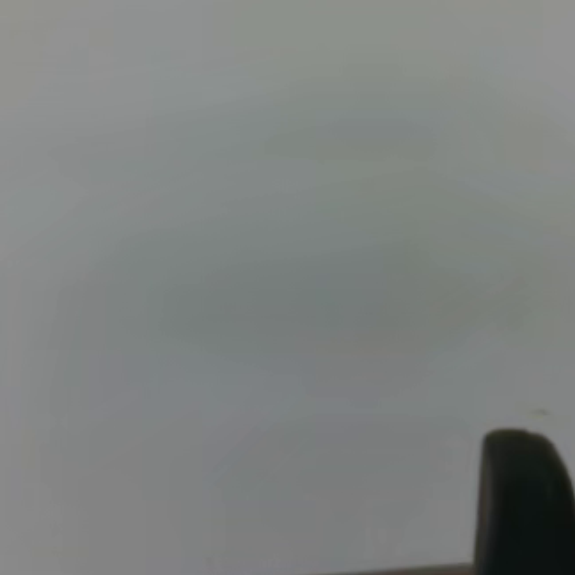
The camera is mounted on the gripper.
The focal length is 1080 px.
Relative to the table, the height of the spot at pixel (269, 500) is 0 mm.
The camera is 455 mm above the table.
